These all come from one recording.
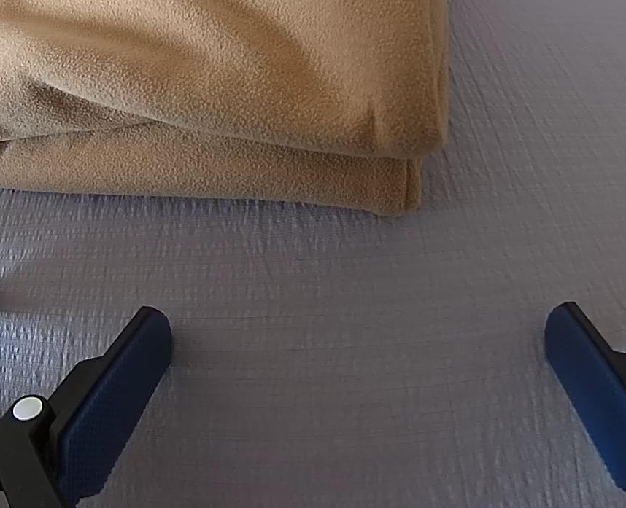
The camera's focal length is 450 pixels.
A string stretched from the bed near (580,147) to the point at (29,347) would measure 19.7 cm.
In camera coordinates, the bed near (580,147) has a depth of 13.5 cm.
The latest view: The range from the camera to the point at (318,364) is 11.5 cm.
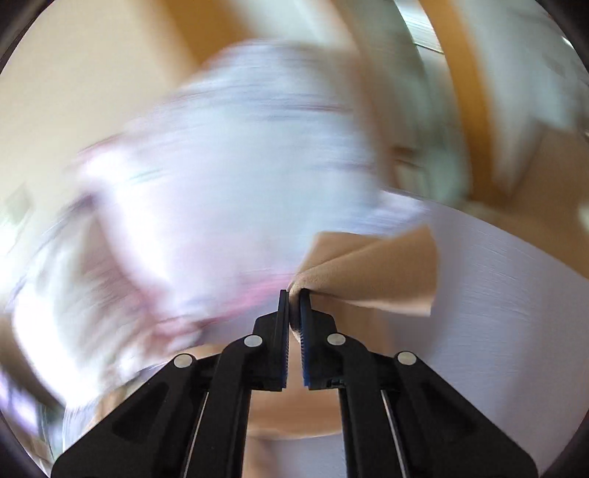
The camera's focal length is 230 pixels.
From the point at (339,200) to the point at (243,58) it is 25.5 cm.
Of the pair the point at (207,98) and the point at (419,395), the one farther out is the point at (207,98).
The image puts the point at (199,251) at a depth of 27.1 cm.
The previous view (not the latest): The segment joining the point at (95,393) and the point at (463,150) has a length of 12.6 cm.
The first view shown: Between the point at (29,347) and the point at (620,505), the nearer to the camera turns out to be the point at (620,505).
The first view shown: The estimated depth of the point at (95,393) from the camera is 8.0 cm.
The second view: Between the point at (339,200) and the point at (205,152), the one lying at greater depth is the point at (339,200).
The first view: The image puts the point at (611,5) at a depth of 17.0 cm.
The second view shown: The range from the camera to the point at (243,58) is 24.7 cm.
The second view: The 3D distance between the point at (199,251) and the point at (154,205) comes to 8.8 cm.
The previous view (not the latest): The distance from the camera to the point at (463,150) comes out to 13.9 cm.
